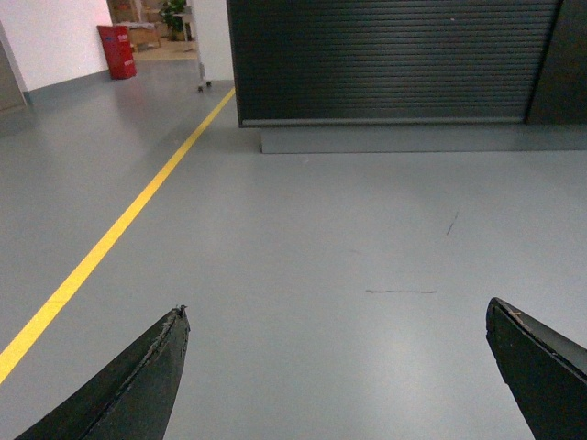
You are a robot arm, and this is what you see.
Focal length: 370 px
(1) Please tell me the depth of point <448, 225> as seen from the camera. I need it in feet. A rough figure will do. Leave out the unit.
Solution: 4
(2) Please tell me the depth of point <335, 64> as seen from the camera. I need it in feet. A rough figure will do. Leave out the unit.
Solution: 5
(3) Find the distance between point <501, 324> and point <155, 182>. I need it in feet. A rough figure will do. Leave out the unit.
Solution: 5
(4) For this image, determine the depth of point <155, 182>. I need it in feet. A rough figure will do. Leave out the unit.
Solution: 5
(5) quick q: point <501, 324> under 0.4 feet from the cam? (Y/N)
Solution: Y.
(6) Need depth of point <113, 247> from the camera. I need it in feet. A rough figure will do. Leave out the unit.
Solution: 4
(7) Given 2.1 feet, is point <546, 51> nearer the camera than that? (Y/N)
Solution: N.
